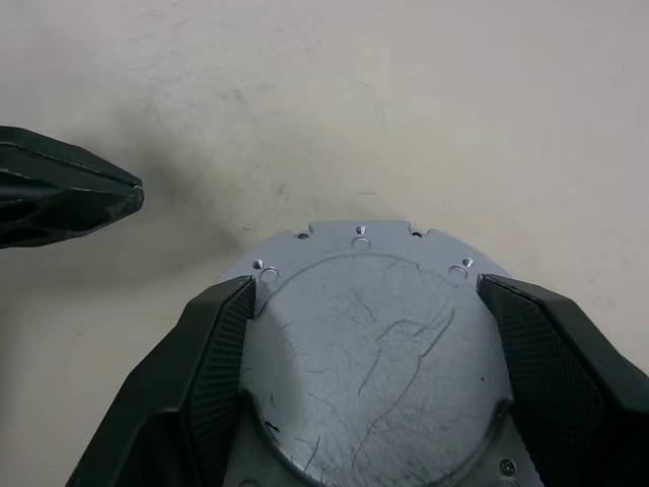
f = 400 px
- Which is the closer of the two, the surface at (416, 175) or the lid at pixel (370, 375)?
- The nearer one is the lid at pixel (370, 375).
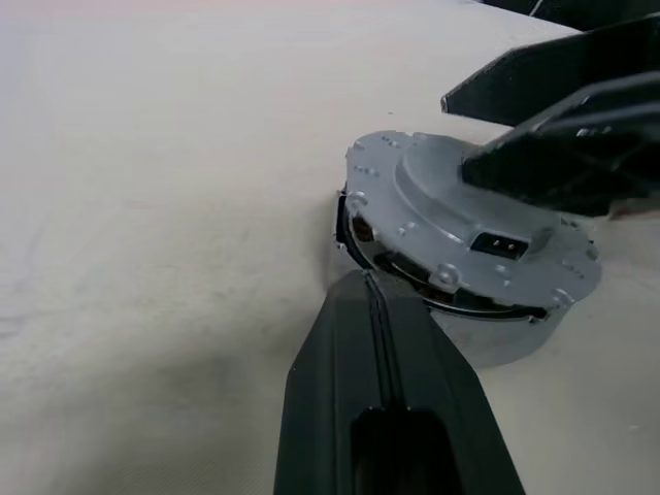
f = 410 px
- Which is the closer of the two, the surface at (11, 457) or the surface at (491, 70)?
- The nearer one is the surface at (11, 457).
